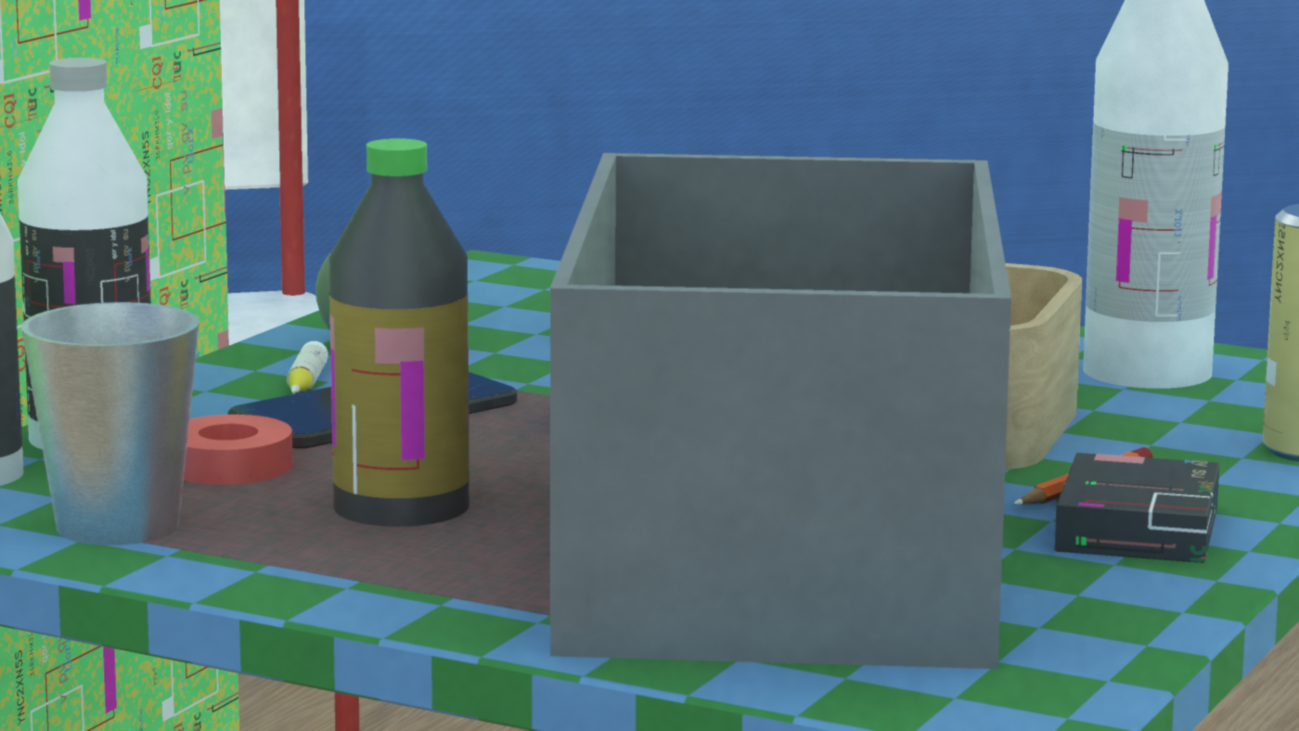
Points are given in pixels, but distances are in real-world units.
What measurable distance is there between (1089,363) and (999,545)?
51.4 centimetres

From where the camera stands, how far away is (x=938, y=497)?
145.4 centimetres

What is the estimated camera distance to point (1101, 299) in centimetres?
193.6

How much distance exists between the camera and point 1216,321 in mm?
4720

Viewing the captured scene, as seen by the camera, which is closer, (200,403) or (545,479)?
(545,479)

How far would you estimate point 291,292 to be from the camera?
13.122 feet

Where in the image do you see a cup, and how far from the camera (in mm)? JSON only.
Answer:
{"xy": [113, 416], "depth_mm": 1609}

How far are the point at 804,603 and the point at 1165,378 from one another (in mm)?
524

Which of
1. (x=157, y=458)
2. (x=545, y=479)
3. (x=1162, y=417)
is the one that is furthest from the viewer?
(x=1162, y=417)

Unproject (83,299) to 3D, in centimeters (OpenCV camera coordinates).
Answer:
(-30.2, -3.5, 176.4)

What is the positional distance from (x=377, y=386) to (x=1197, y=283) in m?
0.533

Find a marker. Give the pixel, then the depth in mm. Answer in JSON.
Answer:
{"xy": [307, 367], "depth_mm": 1905}

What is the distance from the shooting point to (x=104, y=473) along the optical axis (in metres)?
1.620

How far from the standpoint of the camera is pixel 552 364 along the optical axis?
145.0cm

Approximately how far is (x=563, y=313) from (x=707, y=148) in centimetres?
304.3

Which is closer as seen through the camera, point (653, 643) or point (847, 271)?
point (653, 643)

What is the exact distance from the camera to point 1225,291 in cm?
471.1

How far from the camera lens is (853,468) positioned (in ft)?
4.768

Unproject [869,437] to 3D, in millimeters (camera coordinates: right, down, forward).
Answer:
(97, 31, 1449)
